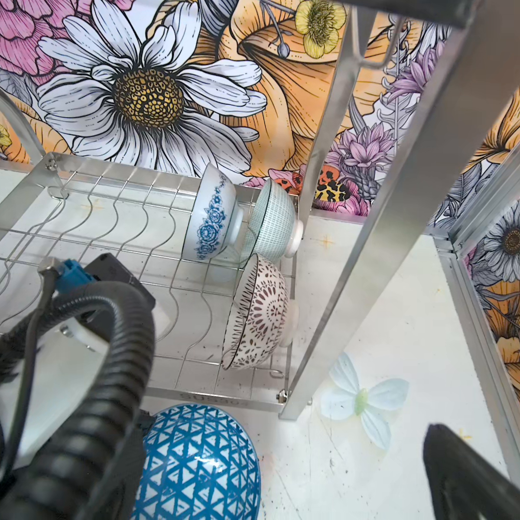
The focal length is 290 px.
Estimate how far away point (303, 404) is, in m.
0.28
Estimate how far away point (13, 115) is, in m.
0.36
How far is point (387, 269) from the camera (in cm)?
12.8
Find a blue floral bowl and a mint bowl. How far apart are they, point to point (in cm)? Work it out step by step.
Blue floral bowl: at (211, 220), depth ≈ 32.5 cm
Mint bowl: at (275, 220), depth ≈ 32.7 cm
Difference in the image plane ≈ 7.2 cm
Depth difference = 32.7 - 32.5 = 0.2 cm
Straight-line distance = sqrt(difference in the image plane^2 + depth difference^2) = sqrt(7.2^2 + 0.2^2) = 7.2 cm
